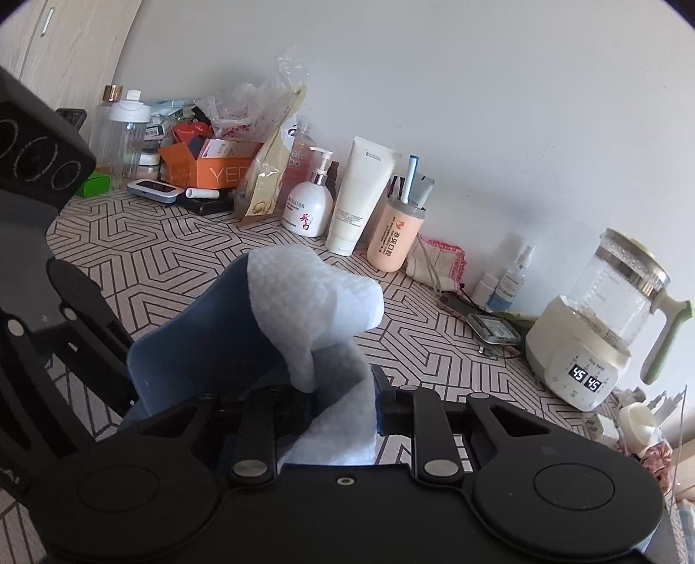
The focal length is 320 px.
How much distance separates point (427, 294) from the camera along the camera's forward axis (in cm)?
50.1

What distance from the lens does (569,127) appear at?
0.398 meters

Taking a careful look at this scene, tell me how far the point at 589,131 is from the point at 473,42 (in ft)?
0.853

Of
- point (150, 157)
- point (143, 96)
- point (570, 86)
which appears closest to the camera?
point (570, 86)

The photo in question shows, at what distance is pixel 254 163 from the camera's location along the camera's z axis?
41.9cm

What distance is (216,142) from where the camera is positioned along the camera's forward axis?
0.453 meters

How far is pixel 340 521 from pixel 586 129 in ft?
2.094

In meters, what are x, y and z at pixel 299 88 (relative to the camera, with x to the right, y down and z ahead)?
(-0.064, -0.302, 0.379)

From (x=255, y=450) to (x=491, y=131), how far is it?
58.1cm

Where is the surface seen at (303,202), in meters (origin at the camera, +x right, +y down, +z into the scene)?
(-0.065, -0.160, 0.494)

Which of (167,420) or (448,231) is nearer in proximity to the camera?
(167,420)

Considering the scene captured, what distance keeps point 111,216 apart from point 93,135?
238mm

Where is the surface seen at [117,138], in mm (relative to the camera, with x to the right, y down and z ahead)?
(-392, -284, 402)

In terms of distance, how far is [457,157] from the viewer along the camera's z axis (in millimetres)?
499

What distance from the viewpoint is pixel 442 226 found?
55.0 cm

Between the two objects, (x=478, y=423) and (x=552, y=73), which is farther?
(x=552, y=73)

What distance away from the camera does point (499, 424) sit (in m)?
0.074

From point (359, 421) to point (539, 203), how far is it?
1.783 ft

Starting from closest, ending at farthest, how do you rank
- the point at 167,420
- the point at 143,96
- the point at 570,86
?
the point at 167,420 < the point at 570,86 < the point at 143,96

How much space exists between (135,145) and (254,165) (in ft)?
0.847

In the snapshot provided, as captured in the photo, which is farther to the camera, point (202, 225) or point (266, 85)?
point (266, 85)

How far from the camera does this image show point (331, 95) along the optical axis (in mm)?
534

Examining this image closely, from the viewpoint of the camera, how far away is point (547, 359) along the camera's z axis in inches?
14.25
